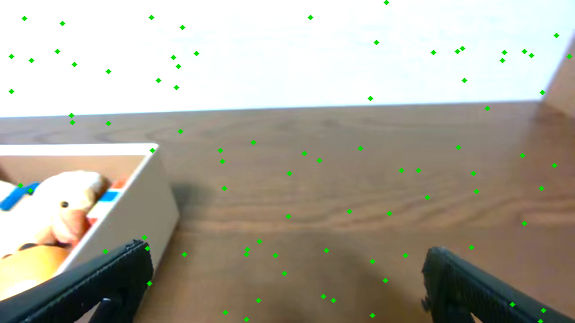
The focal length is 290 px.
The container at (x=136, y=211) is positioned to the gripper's left.
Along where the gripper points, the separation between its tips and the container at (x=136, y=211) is one hundred thirty-eight millimetres.
